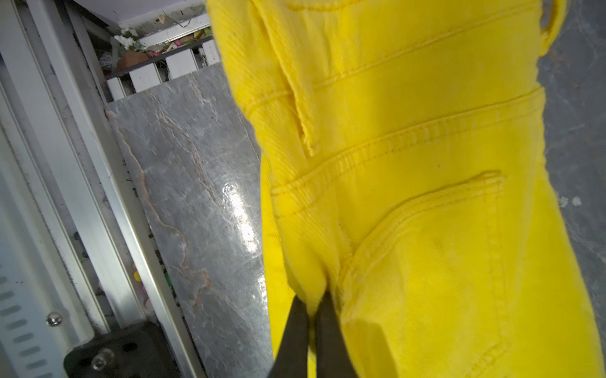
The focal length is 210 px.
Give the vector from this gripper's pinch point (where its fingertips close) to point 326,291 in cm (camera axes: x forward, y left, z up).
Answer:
(-0.8, -0.9, 1.0)

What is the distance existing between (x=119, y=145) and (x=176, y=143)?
4.1 cm

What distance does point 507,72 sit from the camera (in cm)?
11.1

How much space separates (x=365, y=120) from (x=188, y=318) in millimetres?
182

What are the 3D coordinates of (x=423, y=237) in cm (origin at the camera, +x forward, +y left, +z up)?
(12.4, -7.0, -2.8)

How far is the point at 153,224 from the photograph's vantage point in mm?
155

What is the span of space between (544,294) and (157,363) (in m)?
0.272

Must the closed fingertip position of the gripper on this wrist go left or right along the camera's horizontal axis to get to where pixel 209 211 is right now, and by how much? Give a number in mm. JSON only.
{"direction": "left", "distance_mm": 69}

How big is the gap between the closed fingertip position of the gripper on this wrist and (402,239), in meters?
0.066

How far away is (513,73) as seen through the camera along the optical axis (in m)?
0.112

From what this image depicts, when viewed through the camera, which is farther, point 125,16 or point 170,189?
point 125,16

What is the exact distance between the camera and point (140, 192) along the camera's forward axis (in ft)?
0.501

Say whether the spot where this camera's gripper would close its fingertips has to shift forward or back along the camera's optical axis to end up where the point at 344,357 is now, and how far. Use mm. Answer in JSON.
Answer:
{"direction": "back", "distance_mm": 34}

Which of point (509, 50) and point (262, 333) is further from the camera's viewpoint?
point (262, 333)

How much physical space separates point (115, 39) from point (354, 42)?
21.3 centimetres

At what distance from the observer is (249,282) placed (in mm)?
158

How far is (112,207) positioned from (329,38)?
0.586 feet

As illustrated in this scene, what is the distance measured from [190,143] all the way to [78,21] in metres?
0.127

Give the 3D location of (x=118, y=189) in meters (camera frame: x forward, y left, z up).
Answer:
(0.152, 0.134, -0.002)

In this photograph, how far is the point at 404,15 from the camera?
102mm

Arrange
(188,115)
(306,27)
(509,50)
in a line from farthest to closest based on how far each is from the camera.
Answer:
(188,115)
(509,50)
(306,27)

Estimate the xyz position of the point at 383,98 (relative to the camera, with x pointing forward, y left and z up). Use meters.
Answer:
(0.109, -0.041, 0.042)

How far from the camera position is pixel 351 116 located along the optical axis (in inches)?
4.20

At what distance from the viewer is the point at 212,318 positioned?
16.1cm

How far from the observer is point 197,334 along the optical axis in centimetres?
16.2

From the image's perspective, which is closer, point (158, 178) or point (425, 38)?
point (425, 38)

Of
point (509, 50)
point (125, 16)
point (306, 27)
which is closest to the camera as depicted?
point (306, 27)
